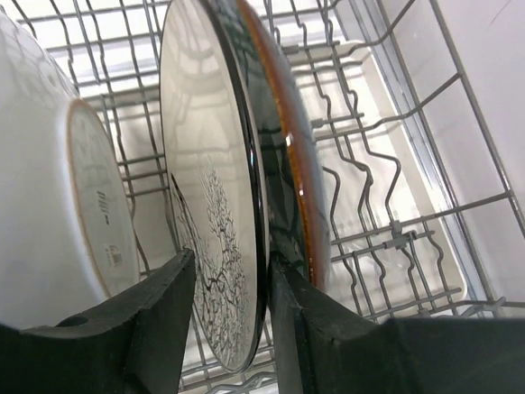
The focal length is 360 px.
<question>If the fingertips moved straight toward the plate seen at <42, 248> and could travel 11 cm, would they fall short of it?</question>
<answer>no</answer>
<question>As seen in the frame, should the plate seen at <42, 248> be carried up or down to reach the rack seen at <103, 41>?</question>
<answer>up</answer>
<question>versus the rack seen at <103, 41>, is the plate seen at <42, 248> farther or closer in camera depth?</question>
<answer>closer</answer>
